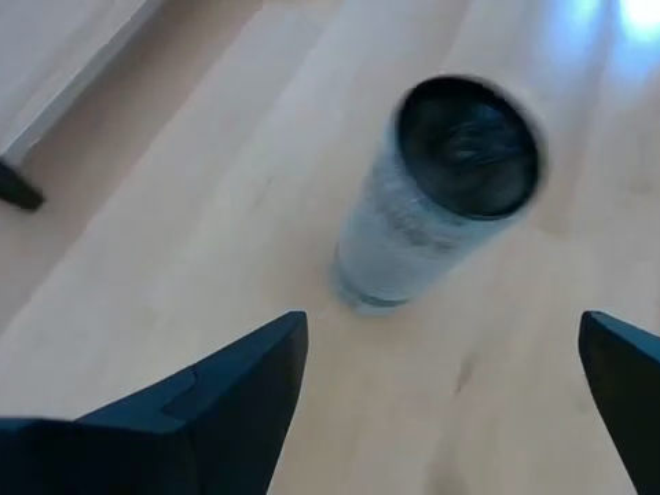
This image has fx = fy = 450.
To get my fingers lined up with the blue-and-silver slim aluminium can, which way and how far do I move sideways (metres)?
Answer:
0.007 to the right
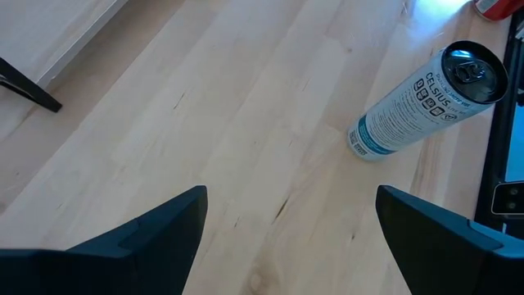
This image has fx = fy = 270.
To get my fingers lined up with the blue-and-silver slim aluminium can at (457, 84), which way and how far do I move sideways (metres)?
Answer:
0.129 to the right
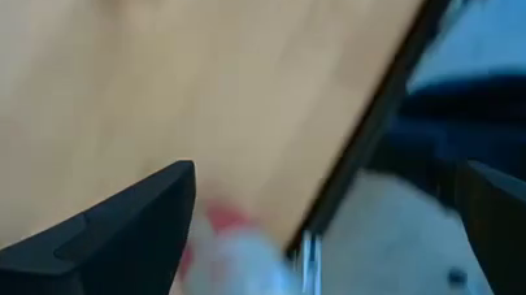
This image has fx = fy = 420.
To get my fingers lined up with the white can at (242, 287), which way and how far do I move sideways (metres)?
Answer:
0.034 to the left
